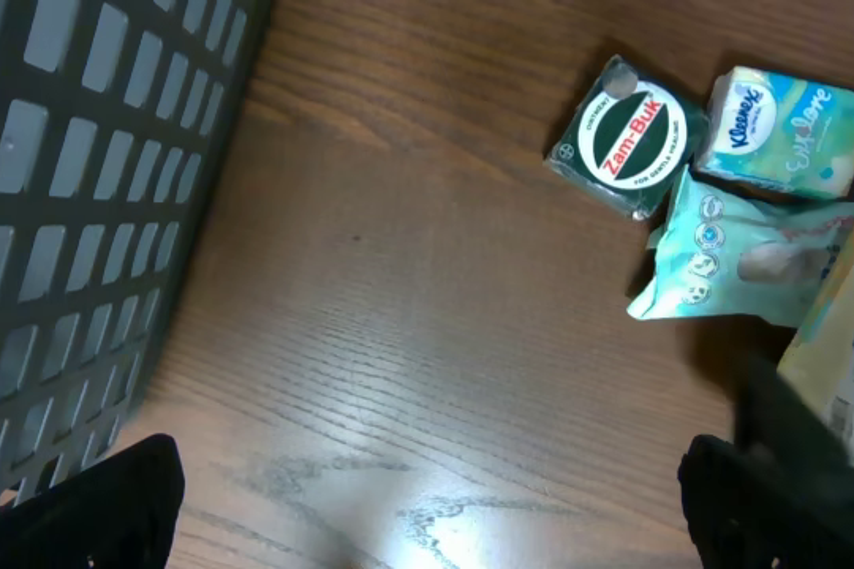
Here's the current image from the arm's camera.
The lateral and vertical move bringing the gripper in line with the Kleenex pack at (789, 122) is eighteen centimetres to the right and three centimetres up.
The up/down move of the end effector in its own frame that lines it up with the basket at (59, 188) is three centimetres up.
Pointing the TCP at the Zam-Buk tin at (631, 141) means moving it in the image up.
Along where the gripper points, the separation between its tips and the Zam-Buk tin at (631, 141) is twenty centimetres.
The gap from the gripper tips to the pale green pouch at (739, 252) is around twenty-four centimetres.
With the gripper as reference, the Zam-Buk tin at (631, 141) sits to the right.
